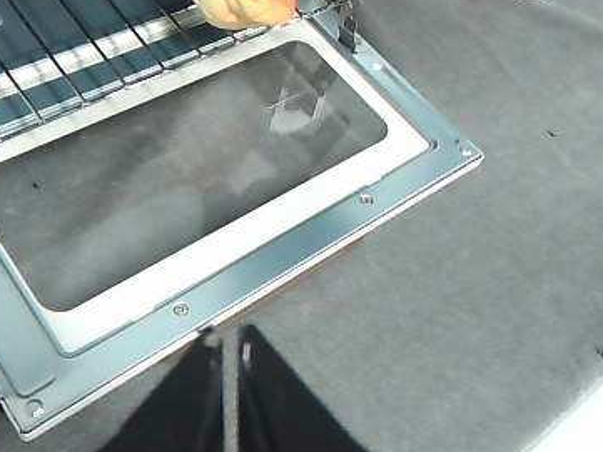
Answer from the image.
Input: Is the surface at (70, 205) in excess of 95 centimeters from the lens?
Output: No.
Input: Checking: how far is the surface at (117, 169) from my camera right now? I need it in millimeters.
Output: 422
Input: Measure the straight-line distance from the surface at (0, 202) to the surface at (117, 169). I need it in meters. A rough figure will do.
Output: 0.07
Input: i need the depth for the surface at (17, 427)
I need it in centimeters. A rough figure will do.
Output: 30
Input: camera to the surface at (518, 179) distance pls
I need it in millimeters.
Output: 500
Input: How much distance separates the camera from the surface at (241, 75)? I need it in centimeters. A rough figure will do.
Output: 48
